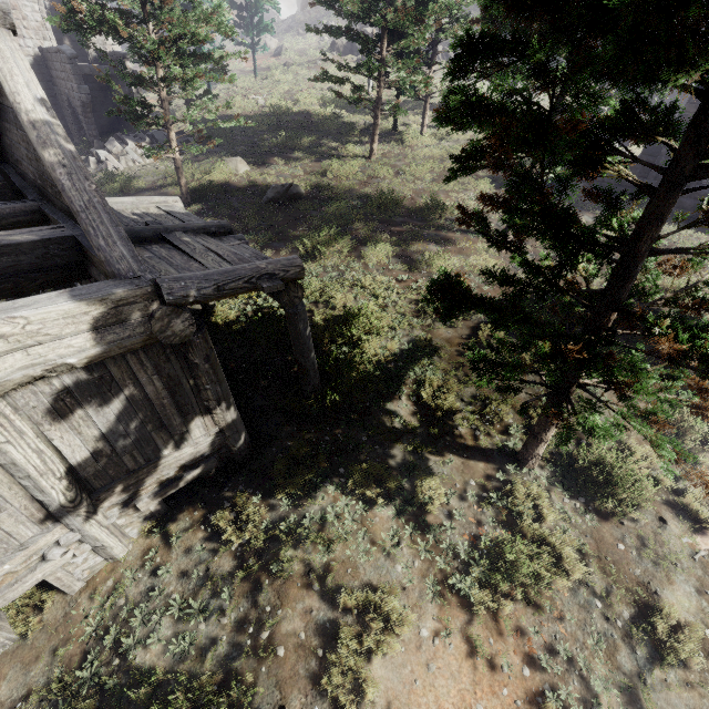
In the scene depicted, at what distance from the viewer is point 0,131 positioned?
24.4 ft

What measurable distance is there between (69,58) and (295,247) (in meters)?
18.5

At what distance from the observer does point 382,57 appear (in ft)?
57.3

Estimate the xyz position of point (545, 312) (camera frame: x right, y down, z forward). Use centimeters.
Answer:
(585, -127, 1084)

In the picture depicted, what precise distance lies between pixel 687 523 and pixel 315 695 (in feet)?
23.4

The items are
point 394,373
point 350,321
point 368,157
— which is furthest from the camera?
point 368,157

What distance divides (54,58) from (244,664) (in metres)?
31.0

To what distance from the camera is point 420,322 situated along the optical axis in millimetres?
10328

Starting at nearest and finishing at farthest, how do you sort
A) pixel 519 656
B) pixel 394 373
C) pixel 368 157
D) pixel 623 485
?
pixel 519 656
pixel 623 485
pixel 394 373
pixel 368 157

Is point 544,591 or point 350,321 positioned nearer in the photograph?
point 544,591

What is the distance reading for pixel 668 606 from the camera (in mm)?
5508

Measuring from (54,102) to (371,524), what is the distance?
33172 mm

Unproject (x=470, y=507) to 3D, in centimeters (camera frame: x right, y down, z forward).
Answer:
(219, 290, 669)

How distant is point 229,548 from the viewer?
6070 millimetres

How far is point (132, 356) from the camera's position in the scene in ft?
15.6

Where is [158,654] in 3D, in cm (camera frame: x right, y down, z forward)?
(-280, 429, 507)

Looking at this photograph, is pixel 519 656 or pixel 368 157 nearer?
pixel 519 656

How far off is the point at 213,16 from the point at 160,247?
40.0 ft

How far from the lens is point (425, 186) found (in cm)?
1802

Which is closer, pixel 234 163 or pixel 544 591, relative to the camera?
pixel 544 591

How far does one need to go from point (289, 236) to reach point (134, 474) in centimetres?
1074

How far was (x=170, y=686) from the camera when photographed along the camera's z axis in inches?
189

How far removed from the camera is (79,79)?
1984 centimetres
